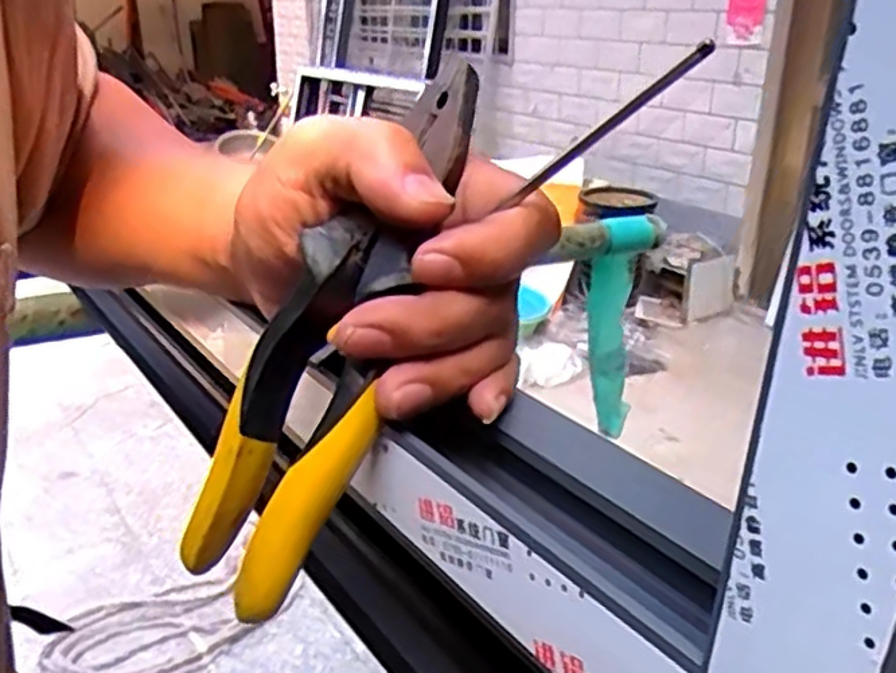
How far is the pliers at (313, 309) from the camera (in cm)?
27.4
